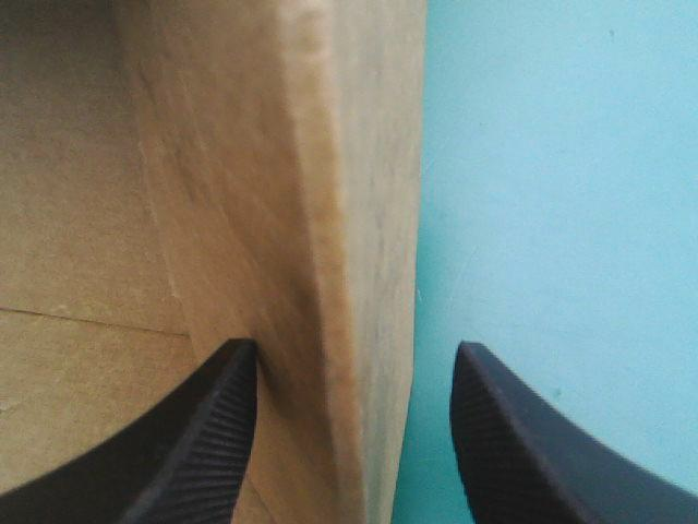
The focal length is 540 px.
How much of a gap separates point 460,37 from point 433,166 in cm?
6.7

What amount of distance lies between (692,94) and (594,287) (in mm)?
95

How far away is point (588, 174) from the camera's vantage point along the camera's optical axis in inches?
9.28

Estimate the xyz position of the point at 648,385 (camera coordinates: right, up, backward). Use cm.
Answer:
(11.7, -5.8, -21.1)

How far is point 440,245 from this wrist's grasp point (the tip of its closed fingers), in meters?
0.130

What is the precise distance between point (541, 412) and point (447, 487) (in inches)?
5.72

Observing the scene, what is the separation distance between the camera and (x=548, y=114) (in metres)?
0.246

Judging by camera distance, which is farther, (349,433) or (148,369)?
(148,369)

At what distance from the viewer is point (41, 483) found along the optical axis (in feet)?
0.219

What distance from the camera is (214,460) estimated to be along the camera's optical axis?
0.296 feet

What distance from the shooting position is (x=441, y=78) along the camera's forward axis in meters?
0.261

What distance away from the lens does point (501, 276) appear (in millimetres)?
233

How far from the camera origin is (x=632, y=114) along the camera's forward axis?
0.238 meters

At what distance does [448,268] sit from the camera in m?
0.239

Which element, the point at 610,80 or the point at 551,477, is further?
the point at 610,80

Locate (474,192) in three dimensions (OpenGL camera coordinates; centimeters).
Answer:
(5.8, 2.0, -24.5)

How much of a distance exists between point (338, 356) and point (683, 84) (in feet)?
0.734

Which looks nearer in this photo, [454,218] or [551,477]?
[551,477]

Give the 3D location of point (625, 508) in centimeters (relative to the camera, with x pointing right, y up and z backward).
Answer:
(3.2, -3.1, -6.3)

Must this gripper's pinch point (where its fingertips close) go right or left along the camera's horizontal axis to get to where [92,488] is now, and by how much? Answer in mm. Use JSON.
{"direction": "left", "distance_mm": 32}

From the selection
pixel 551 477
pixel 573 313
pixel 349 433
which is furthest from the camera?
pixel 573 313

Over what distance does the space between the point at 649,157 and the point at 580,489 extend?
0.203 meters

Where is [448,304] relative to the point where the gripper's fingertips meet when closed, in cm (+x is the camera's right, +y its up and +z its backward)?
(4.3, 0.3, -11.3)

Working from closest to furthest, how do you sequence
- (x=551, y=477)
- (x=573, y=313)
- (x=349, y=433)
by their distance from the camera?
(x=551, y=477) < (x=349, y=433) < (x=573, y=313)

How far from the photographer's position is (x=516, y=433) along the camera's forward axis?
8.2cm

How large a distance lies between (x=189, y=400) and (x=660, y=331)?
19.5cm

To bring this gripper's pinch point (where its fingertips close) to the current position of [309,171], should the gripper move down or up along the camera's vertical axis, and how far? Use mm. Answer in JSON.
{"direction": "up", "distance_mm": 41}
